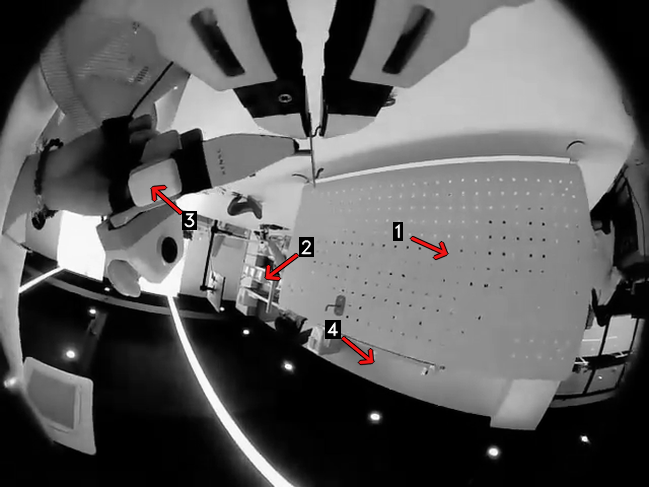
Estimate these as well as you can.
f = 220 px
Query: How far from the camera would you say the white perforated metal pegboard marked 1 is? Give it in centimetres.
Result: Its depth is about 31.8 centimeters.
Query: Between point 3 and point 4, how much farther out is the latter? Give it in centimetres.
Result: 266.0 centimeters.
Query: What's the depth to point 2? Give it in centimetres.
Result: 405.2 centimeters, roughly.
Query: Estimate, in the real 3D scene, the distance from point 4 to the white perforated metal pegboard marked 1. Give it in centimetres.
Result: 308.2 centimeters
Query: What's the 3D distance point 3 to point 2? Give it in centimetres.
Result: 414.6 centimeters
